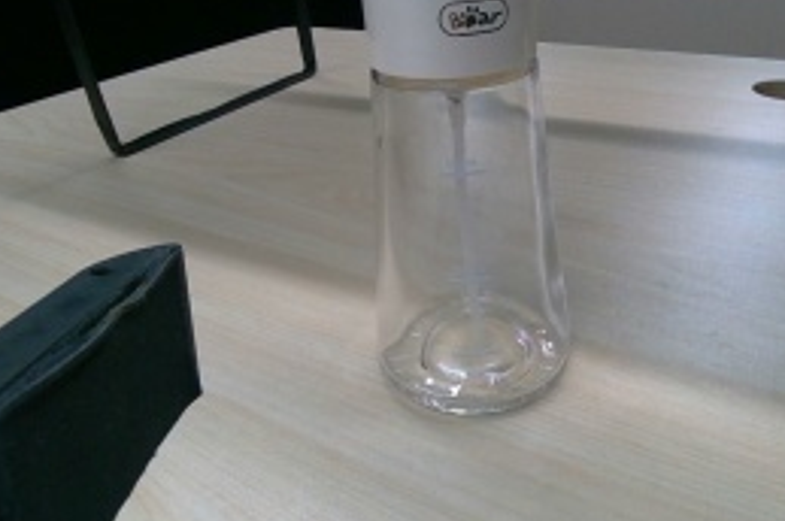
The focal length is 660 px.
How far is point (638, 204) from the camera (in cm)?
32.5
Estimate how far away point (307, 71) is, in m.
0.568
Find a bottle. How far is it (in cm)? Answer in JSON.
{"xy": [468, 234], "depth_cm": 18.2}
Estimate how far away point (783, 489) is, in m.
0.175
